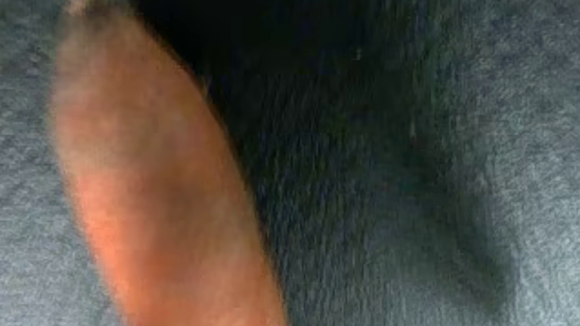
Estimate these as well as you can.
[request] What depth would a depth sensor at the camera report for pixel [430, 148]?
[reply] It's roughly 89mm from the lens.
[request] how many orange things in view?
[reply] just one
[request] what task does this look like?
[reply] Hard to be sure, but it looks like the camera is close in on something orange and tapered, maybe to pick it up.
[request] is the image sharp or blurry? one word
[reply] blurry
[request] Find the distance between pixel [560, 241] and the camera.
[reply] The camera is 94mm from pixel [560, 241].
